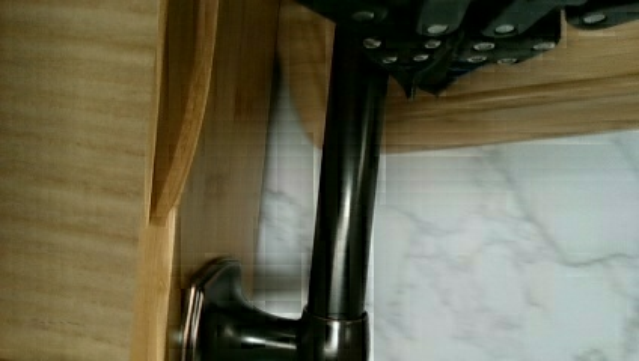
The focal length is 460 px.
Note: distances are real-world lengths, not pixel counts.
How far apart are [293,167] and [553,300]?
0.495 feet

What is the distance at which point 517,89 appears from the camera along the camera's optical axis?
0.223 meters

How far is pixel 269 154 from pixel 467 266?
0.403 feet

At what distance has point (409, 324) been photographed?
0.809ft

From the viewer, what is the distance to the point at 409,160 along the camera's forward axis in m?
0.245

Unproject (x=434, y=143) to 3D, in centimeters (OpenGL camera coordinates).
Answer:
(5.5, 1.6, -23.7)

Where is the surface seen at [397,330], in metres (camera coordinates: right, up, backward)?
(0.038, -0.082, -0.248)

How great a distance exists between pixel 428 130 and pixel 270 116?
8.8cm

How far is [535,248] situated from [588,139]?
0.060 metres

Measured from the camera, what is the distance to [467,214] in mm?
241

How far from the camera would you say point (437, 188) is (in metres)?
0.243

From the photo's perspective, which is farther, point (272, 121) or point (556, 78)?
point (272, 121)

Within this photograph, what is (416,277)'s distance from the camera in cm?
24.6

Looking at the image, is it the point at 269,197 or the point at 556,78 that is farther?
the point at 269,197

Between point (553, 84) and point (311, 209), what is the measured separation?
0.137m

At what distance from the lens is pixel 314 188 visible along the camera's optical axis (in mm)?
257

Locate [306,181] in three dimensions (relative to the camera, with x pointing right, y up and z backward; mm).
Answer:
(-11, -3, -258)

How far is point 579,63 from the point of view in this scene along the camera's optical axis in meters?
0.219

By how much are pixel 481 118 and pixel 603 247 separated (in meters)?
0.089

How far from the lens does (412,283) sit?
24.6 centimetres
